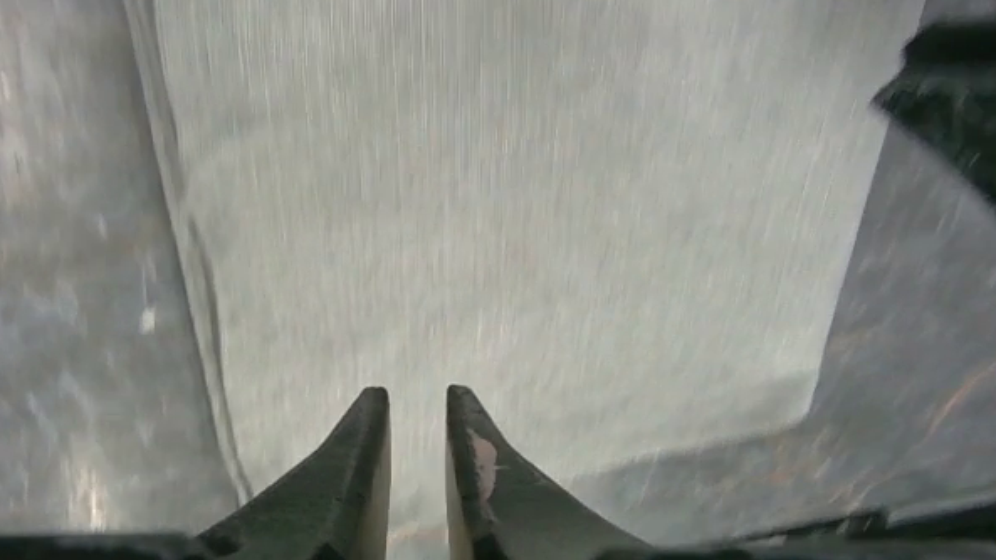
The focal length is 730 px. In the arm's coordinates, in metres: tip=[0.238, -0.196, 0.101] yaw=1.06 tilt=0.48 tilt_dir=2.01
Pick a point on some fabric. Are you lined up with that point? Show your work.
Fabric: at (519, 126)
Spot straight below the gripper: (330, 236)
Offset right in the picture ≈ 0.061 m
Offset up in the picture ≈ 0.031 m
Picture right, in the arm's axes = (cos(yaw), sin(yaw)) = (cos(1.06), sin(1.06)) = (0.489, 0.872)
Picture up, in the arm's axes = (-sin(yaw), cos(yaw)) = (-0.872, 0.489)
Move = offset right * picture right + offset up * picture up = 0.061 * (0.489, 0.872) + 0.031 * (-0.872, 0.489) = (0.003, 0.068) m
Goal = tip + move = (0.238, -0.196) + (0.003, 0.068) = (0.241, -0.128) m
Distance to move = sqrt(0.003^2 + 0.068^2) = 0.068 m
Lined up (within 0.02 m)? 0.068 >= 0.02, so no
